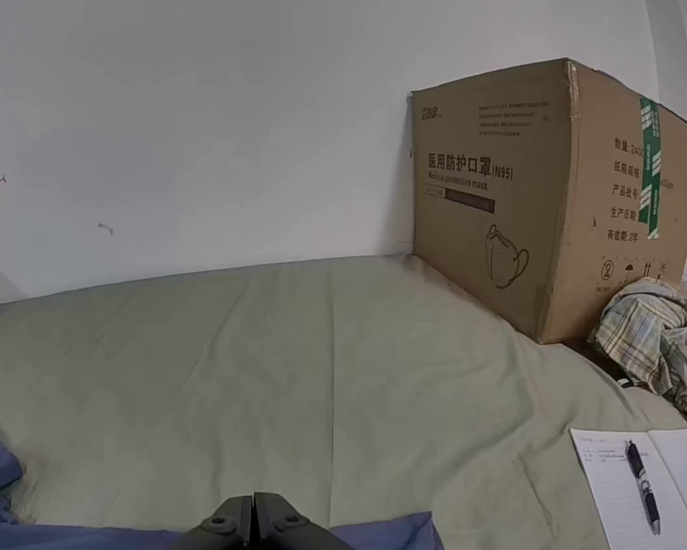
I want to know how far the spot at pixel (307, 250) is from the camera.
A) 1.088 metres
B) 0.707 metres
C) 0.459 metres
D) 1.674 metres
A
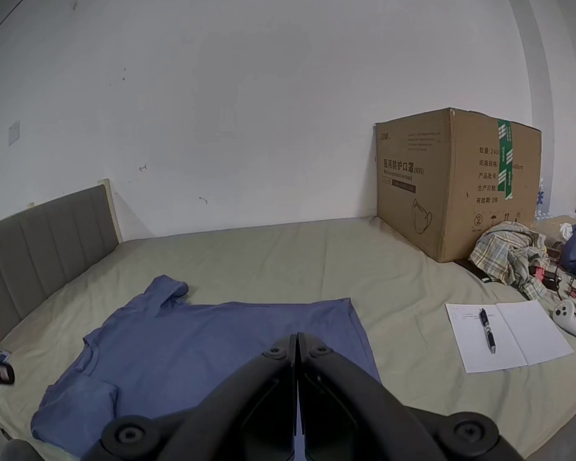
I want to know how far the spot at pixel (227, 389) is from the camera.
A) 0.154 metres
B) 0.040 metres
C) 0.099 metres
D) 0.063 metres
D
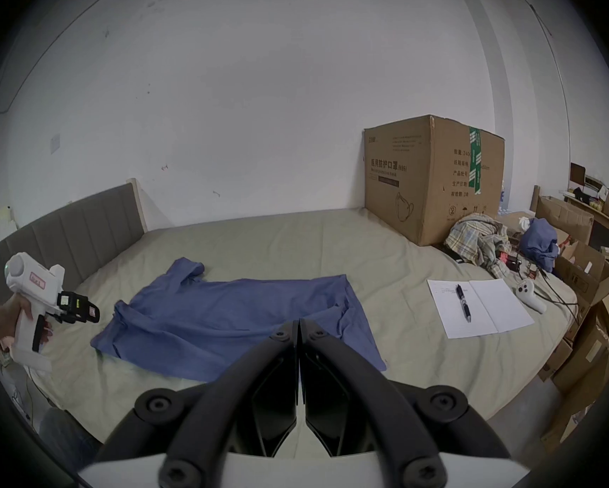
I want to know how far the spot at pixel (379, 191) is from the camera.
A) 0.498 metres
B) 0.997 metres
B
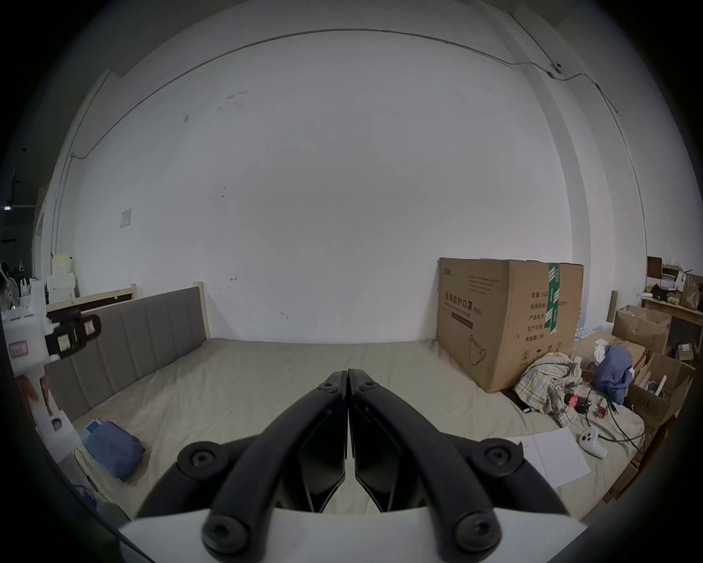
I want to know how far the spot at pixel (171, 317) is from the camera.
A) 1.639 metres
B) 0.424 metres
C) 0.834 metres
C
